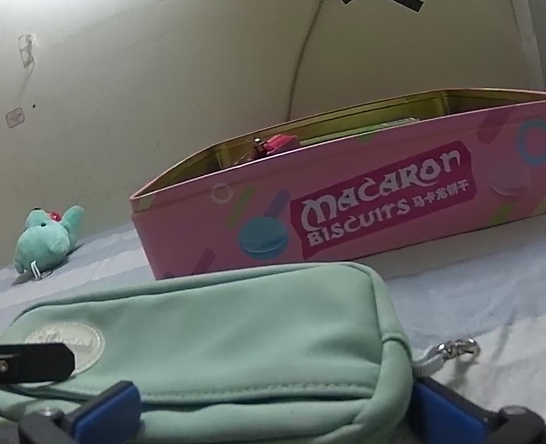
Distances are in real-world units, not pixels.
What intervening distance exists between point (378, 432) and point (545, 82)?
0.587 meters

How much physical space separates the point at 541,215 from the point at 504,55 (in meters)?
0.405

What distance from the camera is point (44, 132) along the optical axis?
55.6 cm

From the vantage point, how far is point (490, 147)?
22.3cm

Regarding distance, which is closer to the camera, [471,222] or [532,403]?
[532,403]

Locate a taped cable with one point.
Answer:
(309,34)

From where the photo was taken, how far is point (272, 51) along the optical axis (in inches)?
20.93

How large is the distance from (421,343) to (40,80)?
0.595 m

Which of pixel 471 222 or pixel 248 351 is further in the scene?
pixel 471 222

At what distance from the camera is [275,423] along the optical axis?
0.102 metres

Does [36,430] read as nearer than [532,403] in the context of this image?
Yes

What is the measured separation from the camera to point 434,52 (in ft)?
1.730

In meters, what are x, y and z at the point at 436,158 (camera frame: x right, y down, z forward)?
(0.089, -0.037, 0.227)

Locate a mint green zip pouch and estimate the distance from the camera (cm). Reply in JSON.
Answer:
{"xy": [211, 344], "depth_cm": 14.4}

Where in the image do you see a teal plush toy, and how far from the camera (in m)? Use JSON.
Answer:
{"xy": [48, 239], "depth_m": 0.455}

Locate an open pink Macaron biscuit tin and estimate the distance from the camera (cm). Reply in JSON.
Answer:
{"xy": [386, 210], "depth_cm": 23.8}

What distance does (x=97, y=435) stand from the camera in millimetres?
93

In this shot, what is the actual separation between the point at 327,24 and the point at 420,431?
20.52 inches

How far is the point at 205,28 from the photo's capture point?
1.710ft

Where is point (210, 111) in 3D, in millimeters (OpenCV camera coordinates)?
(-80, -145, 554)

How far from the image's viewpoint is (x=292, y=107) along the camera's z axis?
553 mm
